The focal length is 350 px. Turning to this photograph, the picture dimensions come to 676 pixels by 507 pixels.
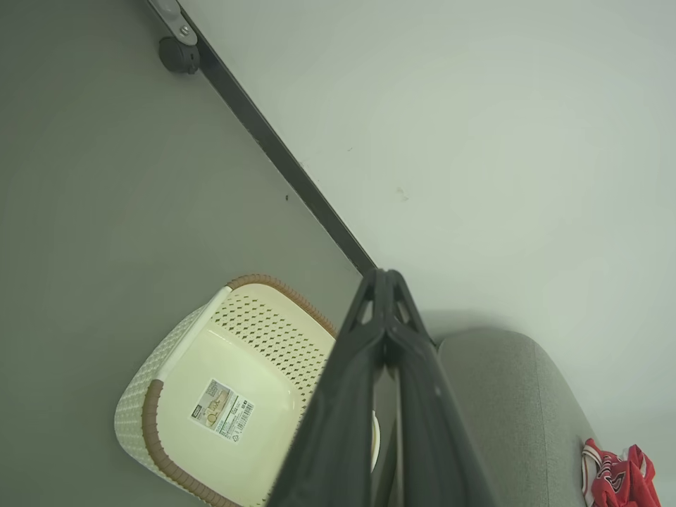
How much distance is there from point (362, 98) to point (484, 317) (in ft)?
1.831

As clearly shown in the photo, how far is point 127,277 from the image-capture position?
0.464 metres

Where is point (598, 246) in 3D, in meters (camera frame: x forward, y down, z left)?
(0.566, -0.015, -0.489)

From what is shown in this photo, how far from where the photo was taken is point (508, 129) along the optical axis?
20.86 inches

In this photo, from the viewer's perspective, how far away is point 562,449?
20.05 inches

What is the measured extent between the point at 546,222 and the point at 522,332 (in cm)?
30.7

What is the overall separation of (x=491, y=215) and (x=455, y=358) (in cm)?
33.5

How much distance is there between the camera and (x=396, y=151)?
0.629m

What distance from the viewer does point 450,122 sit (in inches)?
22.05

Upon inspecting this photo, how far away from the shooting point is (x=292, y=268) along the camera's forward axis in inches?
26.99

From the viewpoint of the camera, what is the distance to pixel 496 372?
644 mm

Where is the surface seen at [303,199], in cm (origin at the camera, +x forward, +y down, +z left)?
(76.9, -12.0, 7.0)

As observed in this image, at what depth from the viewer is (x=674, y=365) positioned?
627mm

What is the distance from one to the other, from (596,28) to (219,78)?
2.057 feet

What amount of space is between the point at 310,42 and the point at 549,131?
0.419 m

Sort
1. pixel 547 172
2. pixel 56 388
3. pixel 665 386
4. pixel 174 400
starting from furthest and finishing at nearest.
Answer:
pixel 665 386
pixel 547 172
pixel 174 400
pixel 56 388

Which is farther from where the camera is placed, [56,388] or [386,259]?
[386,259]

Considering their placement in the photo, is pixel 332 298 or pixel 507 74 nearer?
pixel 507 74

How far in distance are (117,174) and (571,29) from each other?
65.7 centimetres

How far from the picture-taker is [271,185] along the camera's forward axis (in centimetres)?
72.2

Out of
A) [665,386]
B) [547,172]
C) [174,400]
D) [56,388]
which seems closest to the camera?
[56,388]

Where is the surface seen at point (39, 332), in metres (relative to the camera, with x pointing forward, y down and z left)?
(0.381, 0.084, 0.315)

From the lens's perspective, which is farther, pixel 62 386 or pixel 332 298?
pixel 332 298
